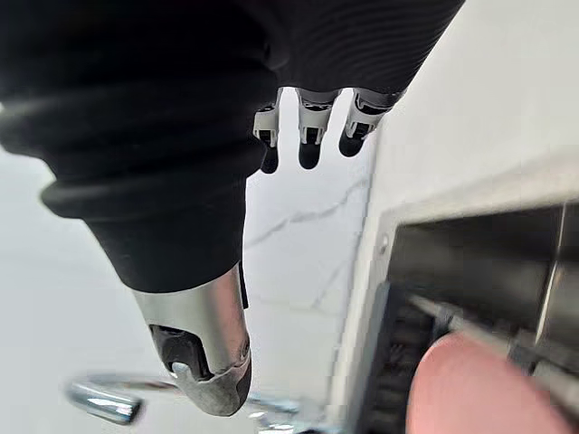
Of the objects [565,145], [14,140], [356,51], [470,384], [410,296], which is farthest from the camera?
[410,296]

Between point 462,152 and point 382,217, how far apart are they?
175 mm

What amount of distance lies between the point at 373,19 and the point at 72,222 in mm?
569

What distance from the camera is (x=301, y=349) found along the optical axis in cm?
49.0

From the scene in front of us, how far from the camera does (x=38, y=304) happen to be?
47.2cm

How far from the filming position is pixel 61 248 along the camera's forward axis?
1.551 feet

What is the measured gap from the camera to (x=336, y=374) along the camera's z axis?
19.16 inches

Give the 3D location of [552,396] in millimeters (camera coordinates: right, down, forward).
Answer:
(125, 77, 122)

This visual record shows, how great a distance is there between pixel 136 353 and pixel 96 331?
78 mm

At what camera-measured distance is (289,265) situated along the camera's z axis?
49.5 cm

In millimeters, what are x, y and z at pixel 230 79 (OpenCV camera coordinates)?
(-8, -25, 45)

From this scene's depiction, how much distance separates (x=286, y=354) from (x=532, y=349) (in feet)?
1.328

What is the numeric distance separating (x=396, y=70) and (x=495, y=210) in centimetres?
17.2

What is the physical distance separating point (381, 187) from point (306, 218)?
0.139 meters

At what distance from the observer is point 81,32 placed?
0.034 meters

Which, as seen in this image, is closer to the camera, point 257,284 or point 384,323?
point 384,323

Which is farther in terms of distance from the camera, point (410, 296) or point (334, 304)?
point (334, 304)

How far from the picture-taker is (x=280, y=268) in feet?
1.624

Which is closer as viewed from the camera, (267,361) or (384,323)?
(384,323)

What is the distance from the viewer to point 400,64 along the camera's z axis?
0.240ft

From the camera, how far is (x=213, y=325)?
0.068m

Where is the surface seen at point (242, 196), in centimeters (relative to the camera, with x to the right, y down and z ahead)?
(-0.9, -0.7, 6.1)

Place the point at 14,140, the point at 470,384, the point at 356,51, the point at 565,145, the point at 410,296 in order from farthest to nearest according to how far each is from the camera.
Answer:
the point at 410,296, the point at 470,384, the point at 565,145, the point at 356,51, the point at 14,140
